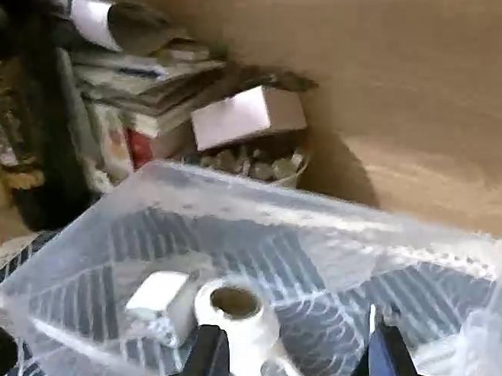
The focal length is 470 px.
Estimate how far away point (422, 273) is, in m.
0.339
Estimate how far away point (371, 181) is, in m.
0.423
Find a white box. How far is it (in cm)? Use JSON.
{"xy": [259, 111], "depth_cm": 35.5}
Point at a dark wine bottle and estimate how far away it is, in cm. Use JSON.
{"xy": [9, 32], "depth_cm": 29.2}
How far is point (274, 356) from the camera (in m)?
0.249
